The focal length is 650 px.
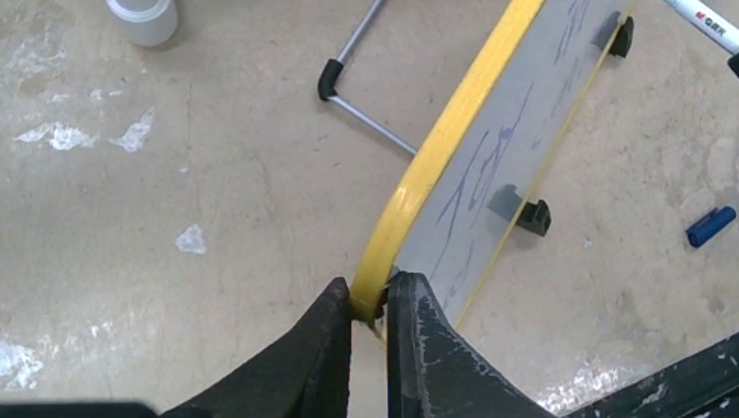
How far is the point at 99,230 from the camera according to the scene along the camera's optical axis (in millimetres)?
376

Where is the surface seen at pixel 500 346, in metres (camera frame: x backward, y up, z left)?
(-0.410, -0.086, -0.083)

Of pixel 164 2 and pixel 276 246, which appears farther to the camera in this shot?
pixel 276 246

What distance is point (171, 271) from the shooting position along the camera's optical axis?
38.0 centimetres

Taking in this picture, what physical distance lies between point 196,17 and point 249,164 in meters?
0.10

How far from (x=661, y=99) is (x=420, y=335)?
419 millimetres

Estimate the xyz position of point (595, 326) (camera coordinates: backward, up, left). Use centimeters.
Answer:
(-42.5, -7.7, -15.0)

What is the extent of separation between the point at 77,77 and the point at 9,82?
0.04 m

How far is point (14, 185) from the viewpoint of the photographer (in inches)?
14.61

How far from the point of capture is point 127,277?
376 mm

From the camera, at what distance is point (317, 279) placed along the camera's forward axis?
0.40m

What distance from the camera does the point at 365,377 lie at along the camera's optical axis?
39.3cm

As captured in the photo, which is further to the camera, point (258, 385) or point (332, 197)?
point (332, 197)

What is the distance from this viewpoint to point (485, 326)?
0.41 meters

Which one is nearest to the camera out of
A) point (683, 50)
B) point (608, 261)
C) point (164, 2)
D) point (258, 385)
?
point (258, 385)

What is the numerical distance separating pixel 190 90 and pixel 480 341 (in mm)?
236

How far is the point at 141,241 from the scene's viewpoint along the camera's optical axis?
379 millimetres
